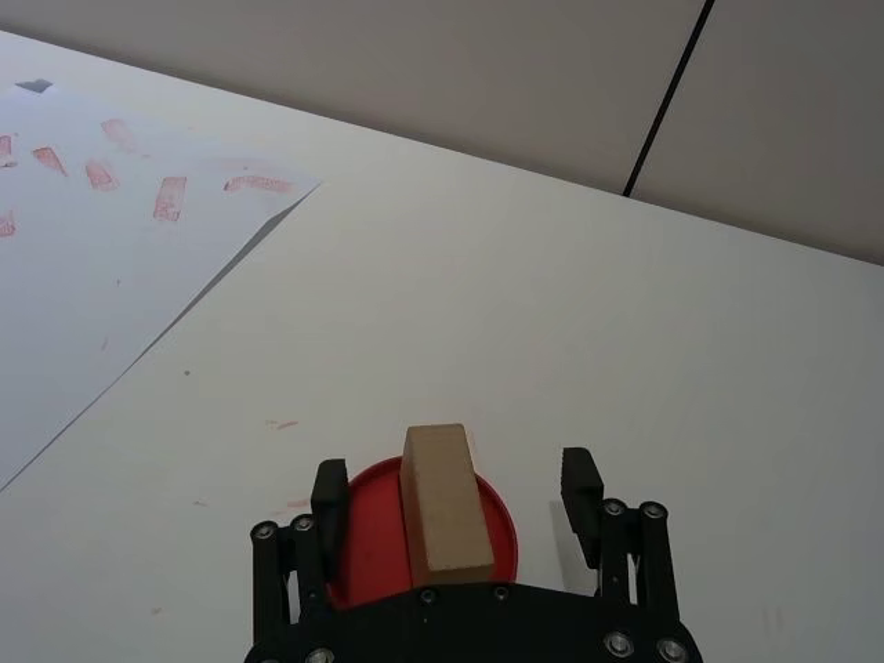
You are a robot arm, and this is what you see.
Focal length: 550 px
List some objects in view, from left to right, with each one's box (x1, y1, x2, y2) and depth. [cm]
- white paper sheet: [0, 87, 318, 486], 27.2 cm
- red round lid: [329, 457, 518, 608], 16.5 cm
- wooden block: [399, 424, 494, 586], 14.0 cm

